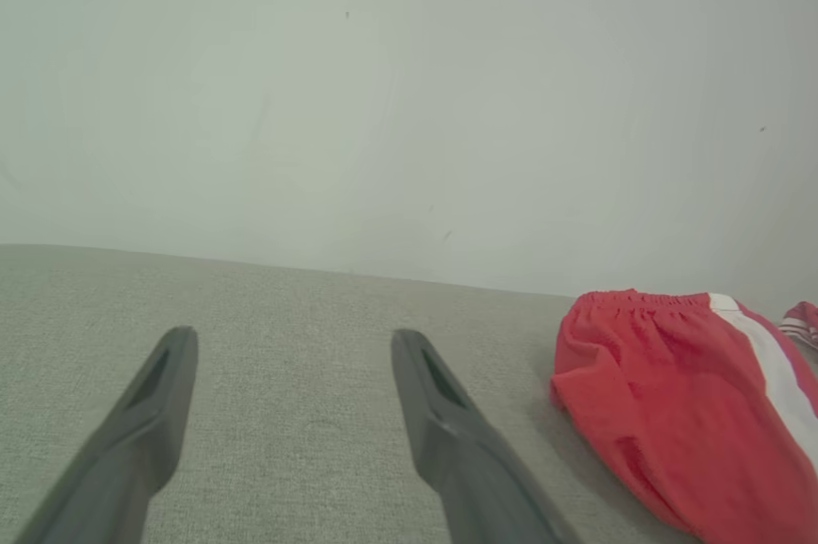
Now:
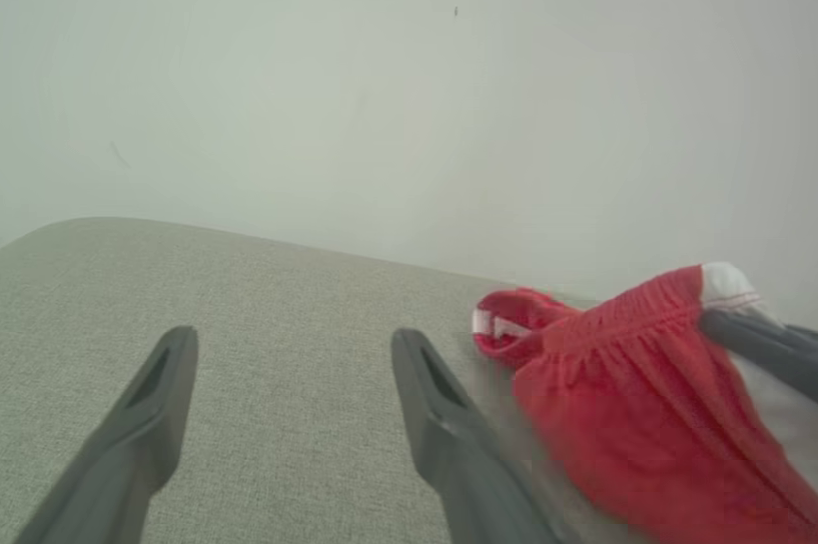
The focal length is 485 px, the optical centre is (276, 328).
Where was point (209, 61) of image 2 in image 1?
[97, 73]
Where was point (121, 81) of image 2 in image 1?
[3, 98]
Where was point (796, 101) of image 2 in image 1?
[669, 87]
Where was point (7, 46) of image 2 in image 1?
out of view
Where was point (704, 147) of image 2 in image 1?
[589, 136]
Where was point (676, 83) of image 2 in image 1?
[558, 76]
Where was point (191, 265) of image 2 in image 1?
[82, 292]
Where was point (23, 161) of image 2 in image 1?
out of view
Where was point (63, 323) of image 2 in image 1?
out of view
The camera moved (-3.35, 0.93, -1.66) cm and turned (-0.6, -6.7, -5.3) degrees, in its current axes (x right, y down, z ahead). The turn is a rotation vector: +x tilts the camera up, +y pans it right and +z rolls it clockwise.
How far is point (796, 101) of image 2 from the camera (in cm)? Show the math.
Match in image 1: (669, 87)
Lens distortion: too large to triangulate
Depth by eye ≈ 52.8 cm
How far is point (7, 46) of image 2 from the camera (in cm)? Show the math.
Match in image 1: out of view, so can't triangulate
Depth by eye ≈ 61.7 cm
